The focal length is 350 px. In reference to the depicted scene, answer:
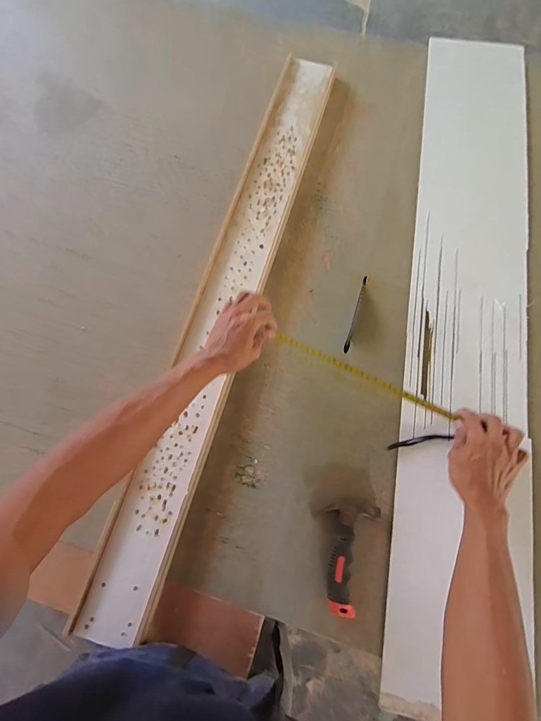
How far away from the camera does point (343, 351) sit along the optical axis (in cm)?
64.2

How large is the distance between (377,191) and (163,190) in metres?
0.45

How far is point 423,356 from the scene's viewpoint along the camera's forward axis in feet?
2.08

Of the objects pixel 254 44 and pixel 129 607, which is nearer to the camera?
pixel 129 607

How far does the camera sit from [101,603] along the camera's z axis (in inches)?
21.06

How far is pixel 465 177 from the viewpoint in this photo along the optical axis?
712mm

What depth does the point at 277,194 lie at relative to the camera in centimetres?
70.4

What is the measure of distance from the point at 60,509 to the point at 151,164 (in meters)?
0.70

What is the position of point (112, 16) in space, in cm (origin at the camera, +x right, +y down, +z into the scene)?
(-40.5, -88.3, 88.5)

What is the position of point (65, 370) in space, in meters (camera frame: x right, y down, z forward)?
(-0.381, 0.018, 0.653)

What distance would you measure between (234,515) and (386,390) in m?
0.32

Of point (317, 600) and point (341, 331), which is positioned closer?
point (317, 600)

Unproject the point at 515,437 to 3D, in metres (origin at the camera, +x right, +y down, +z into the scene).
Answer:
(0.360, 0.113, 0.522)

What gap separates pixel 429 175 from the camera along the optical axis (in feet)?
2.34

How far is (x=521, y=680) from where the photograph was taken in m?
0.34

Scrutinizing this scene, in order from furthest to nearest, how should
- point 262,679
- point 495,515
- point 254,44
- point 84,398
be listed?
point 254,44 → point 84,398 → point 262,679 → point 495,515

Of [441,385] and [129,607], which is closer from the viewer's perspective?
[129,607]

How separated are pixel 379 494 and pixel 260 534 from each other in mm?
204

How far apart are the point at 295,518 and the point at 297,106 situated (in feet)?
2.68

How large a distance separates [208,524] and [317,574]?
18.6 centimetres

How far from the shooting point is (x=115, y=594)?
0.54 metres

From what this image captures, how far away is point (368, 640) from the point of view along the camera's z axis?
52.8 centimetres

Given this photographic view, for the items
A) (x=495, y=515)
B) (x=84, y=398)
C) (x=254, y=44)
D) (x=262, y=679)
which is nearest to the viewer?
(x=495, y=515)
